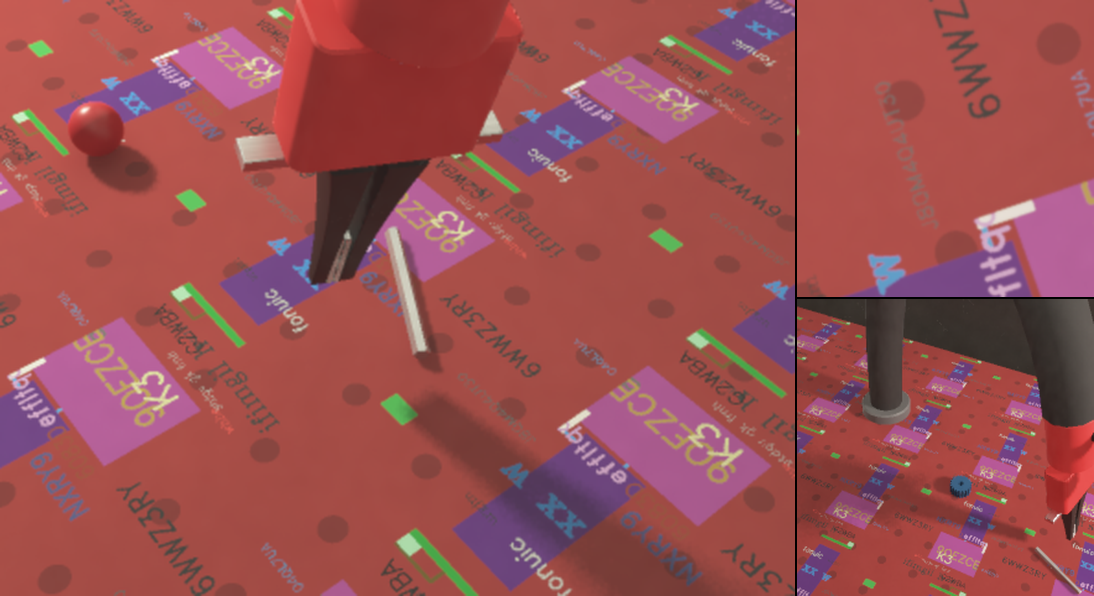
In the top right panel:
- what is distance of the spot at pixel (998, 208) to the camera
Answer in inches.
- 7.6 in.
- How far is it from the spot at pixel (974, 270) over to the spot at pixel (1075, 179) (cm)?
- 3.8 cm.
